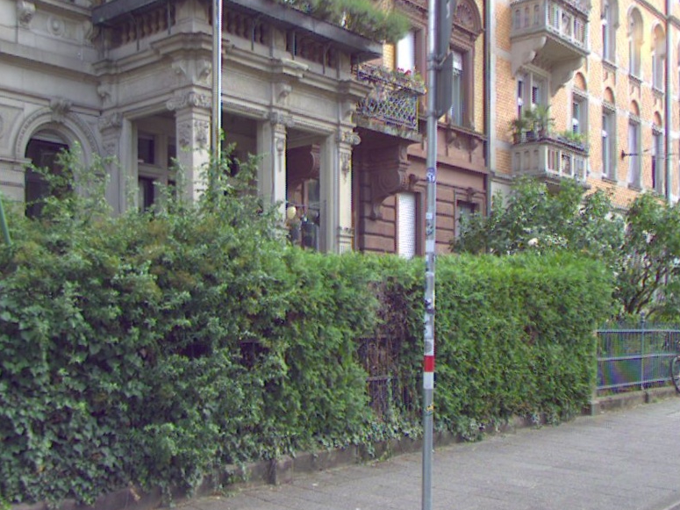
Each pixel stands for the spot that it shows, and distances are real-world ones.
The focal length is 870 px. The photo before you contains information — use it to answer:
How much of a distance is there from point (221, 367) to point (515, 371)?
5.34 metres

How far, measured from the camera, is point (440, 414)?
9729mm

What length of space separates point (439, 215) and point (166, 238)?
16.0m

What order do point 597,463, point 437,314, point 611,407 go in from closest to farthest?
point 597,463, point 437,314, point 611,407

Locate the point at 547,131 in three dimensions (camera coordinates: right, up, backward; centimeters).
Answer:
(534, 311, -2457)

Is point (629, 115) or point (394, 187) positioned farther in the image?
point (629, 115)

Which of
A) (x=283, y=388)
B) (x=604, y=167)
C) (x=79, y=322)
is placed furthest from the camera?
(x=604, y=167)

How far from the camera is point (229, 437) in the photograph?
695 cm

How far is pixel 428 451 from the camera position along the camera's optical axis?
8.96 m

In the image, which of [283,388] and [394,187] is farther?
[394,187]

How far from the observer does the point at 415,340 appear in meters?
9.43

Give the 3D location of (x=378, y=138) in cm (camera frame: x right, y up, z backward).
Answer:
(76, 239, -1936)

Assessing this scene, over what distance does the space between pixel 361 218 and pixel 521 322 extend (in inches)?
333

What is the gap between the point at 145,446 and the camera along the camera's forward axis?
6.15m

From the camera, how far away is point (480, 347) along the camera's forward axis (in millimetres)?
10239

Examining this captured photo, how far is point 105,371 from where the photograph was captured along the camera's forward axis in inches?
230

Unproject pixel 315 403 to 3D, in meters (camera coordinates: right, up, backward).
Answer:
(-0.23, -1.28, -7.83)

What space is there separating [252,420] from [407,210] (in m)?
14.3

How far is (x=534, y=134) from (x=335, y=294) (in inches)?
706

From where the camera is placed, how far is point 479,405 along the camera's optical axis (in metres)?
10.3

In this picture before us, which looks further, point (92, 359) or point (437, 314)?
point (437, 314)

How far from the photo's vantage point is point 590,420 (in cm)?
1203

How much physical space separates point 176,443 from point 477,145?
18.7 meters
